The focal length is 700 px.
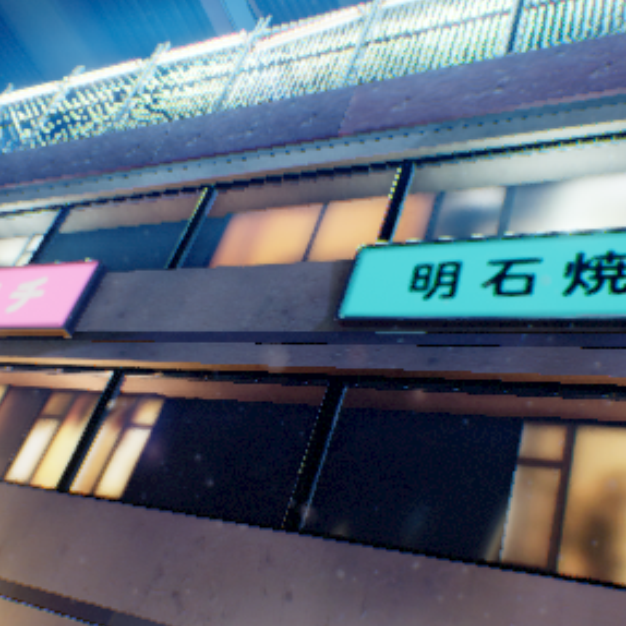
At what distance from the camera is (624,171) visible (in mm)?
7651

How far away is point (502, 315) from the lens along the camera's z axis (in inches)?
241

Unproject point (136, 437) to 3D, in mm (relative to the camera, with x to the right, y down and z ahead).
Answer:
(-2028, 1439, 7725)

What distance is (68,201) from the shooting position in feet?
35.2

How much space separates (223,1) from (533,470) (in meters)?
23.6

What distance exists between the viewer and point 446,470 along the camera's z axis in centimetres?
617

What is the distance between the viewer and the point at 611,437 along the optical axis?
5809 millimetres

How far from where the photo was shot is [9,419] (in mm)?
8748

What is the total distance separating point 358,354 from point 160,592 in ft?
8.98

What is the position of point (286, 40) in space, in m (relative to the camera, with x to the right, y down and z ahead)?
(-0.45, -4.18, 11.26)

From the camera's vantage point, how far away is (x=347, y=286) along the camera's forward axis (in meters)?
7.00

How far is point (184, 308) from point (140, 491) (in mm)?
2099

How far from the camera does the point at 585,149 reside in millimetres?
7572

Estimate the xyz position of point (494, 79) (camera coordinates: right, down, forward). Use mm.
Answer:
(2021, -2607, 8393)

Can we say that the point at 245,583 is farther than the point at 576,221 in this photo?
No

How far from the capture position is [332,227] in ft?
28.9

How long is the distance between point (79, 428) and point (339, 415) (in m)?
3.33

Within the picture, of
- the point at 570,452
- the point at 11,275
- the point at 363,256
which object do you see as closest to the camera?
the point at 570,452

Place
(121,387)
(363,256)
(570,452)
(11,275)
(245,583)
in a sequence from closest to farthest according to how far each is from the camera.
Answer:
1. (245,583)
2. (570,452)
3. (363,256)
4. (121,387)
5. (11,275)

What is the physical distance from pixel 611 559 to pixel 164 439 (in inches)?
180

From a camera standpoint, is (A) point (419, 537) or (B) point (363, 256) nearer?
(A) point (419, 537)

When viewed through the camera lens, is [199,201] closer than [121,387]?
No

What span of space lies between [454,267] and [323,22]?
591cm
